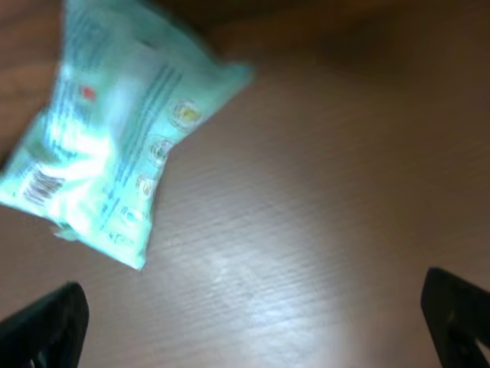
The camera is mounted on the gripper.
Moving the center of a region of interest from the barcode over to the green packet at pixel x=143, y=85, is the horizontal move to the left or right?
right

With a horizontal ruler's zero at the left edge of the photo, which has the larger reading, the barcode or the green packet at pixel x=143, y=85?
the green packet

